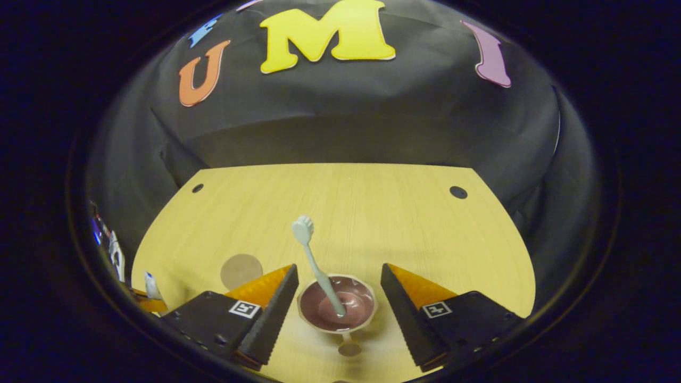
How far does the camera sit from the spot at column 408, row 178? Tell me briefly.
The camera is 47.0 cm from the spot at column 408, row 178.
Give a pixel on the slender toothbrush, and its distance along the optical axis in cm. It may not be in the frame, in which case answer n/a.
column 325, row 283, 14.8 cm
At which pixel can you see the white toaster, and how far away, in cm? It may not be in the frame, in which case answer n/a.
n/a
